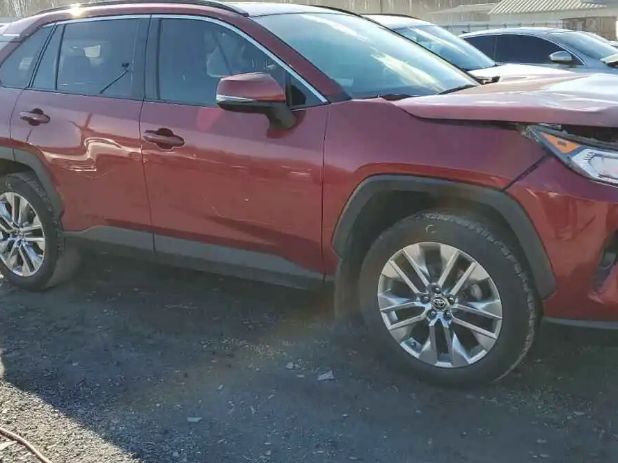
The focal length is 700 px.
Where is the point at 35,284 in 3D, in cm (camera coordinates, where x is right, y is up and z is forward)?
(-190, -37, 482)

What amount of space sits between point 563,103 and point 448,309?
3.42ft

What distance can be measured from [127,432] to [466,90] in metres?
2.46

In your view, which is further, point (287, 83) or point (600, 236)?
point (287, 83)

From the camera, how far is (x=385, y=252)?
331 cm

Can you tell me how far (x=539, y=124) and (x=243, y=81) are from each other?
4.52ft

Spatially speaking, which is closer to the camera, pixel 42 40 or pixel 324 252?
pixel 324 252

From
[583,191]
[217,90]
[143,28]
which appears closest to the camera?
[583,191]

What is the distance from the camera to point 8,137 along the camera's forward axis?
4615 millimetres

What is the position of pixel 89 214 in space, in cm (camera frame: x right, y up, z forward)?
(-139, 11, 439)

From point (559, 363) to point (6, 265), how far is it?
373 centimetres

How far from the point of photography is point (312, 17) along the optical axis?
165 inches

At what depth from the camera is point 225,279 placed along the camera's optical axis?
16.3 ft

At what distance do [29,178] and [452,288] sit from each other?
3.02 meters

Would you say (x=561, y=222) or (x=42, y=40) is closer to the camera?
(x=561, y=222)

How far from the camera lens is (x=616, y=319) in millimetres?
2896

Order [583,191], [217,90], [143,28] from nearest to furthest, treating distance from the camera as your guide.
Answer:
[583,191] < [217,90] < [143,28]

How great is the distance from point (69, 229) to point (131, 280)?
696 millimetres

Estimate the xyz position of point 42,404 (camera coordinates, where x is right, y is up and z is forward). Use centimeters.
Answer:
(-130, -84, 337)

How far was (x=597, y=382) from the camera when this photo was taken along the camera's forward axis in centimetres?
338

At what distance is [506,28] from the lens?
10.5 m

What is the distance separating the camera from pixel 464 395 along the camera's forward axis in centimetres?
329

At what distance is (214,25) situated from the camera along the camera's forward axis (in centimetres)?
391
